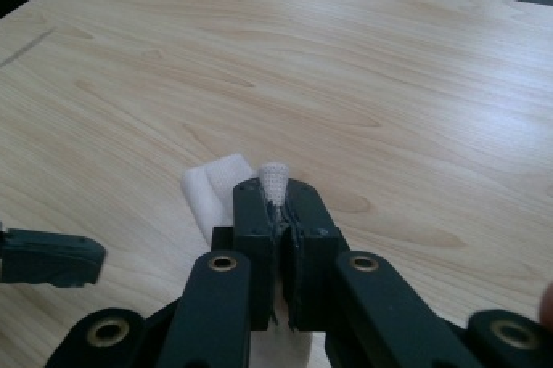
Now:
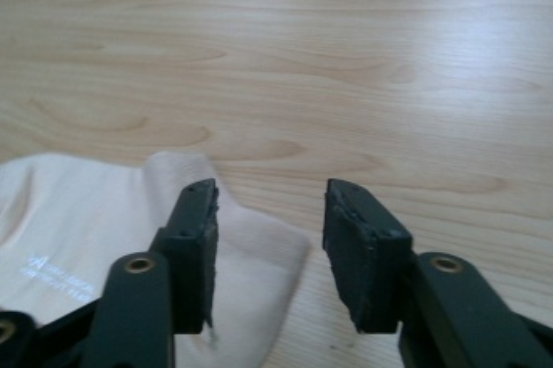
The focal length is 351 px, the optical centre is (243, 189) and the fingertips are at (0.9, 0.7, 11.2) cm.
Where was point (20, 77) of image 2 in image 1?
[170, 98]
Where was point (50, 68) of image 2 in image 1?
[201, 95]
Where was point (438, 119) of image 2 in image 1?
out of view
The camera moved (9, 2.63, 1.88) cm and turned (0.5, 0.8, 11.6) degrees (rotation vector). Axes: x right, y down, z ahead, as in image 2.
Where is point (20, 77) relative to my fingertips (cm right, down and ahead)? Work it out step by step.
Match in image 1: (170, 98)
Lens distortion: small
Without the rotation = (170, 98) rotated by (-0.5, -0.8, -11.6) degrees = (149, 118)
Parallax in x = 149 - 20 = 129 px
Pixels from centre = 149 - 243 = -94 px
Depth = (focal length × move right - pixels from centre × move ahead) / parallax = (351 × 9 - (-94) × 1.88) / 129 = (3159 - (-176.72)) / 129 = 3335.72 / 129 = 25.9 cm
Right of the camera ≈ -16.7 cm
Down from the camera ≈ -8.3 cm
From the fingertips = (right, down, depth) - fingertips = (-16.7, -8.3, 25.9) - (0.9, 0.7, 11.2) = (-17.6, -9.0, 14.7) cm
Between the fingers? no
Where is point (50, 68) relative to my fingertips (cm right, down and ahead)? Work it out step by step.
Match in image 1: (201, 95)
Lens distortion: small
Without the rotation = (201, 95) rotated by (-0.5, -0.8, -11.6) degrees = (178, 109)
Parallax in x = 178 - 50 = 128 px
Pixels from centre = 178 - 243 = -65 px
Depth = (focal length × move right - pixels from centre × move ahead) / parallax = (351 × 9 - (-65) × 1.88) / 128 = (3159 - (-122.2)) / 128 = 3281.2 / 128 = 25.6 cm
Right of the camera = (x - centre x) × depth / focal length = (50 - 243) × 25.6 / 351 = -14.1 cm
Down from the camera = (y - centre y) × depth / focal length = (68 - 189) × 25.6 / 351 = -8.8 cm
From the fingertips = (right, down, depth) - fingertips = (-14.1, -8.8, 25.6) - (0.9, 0.7, 11.2) = (-15.0, -9.5, 14.4) cm
Between the fingers? no
